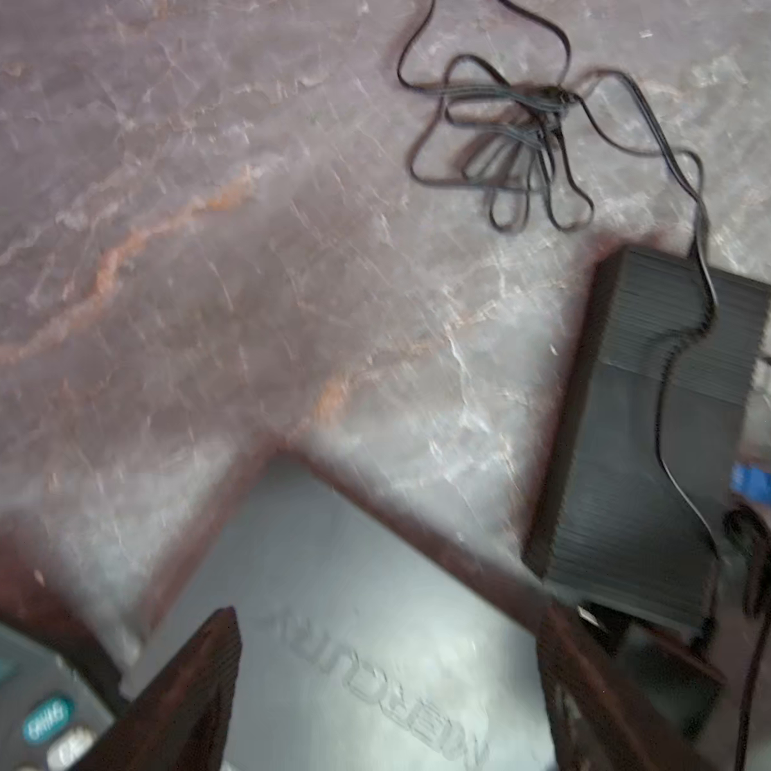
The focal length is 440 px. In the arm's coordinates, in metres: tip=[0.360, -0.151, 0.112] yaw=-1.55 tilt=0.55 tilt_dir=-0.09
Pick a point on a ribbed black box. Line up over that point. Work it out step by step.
Ribbed black box: pixel (617, 550)
Going straight down, the gripper lands at: (371, 535)
Offset right in the image ≈ 0.102 m
Offset up in the image ≈ -0.008 m
Image right, in the arm's axes = (cos(yaw), sin(yaw)) = (cos(-1.55), sin(-1.55)) = (0.021, -1.000)
Image up, in the arm's axes = (-sin(yaw), cos(yaw)) = (1.000, 0.021)
Move = offset right × image right + offset up × image up = 0.102 × (0.021, -1.000) + (-0.008) × (1.000, 0.021) = (-0.006, -0.102) m
New position = tip + move = (0.360, -0.151) + (-0.006, -0.102) = (0.354, -0.253) m
Distance to move = √((-0.006)² + (-0.102)²) = 0.102 m
Lined up before moving (within 0.02 m)? 0.102 ≥ 0.02, so no
